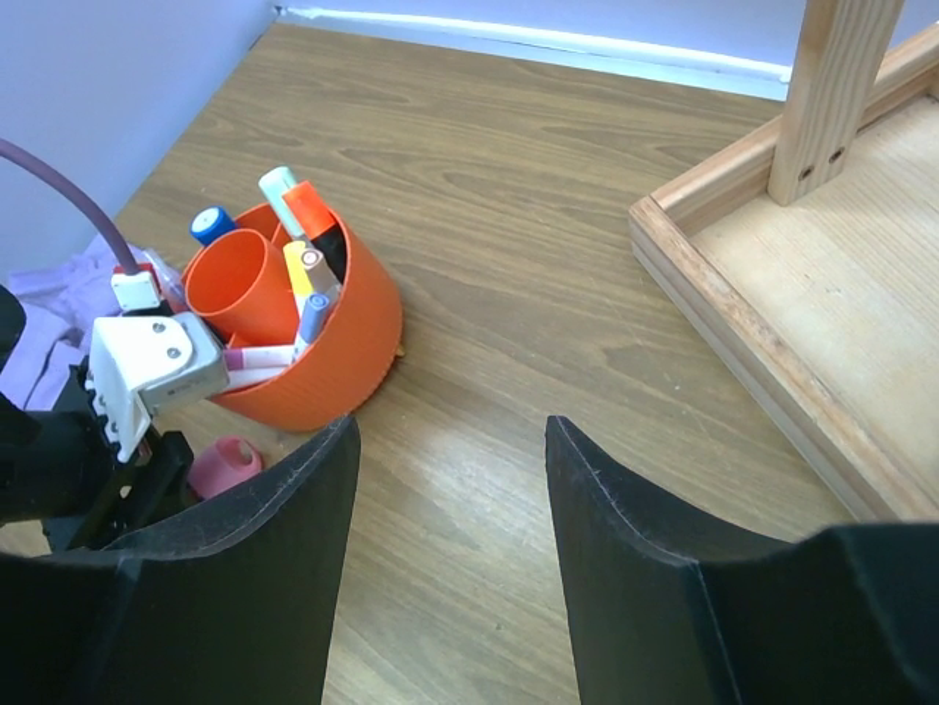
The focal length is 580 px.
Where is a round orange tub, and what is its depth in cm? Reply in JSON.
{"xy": [339, 354], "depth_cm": 35.4}
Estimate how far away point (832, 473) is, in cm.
29.5
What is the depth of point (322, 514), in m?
0.114
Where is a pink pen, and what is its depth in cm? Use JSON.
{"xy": [261, 357], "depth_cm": 35.6}
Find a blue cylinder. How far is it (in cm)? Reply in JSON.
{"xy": [213, 223], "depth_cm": 38.2}
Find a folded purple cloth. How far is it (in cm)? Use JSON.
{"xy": [59, 331], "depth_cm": 48.8}
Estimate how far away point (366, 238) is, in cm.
49.3
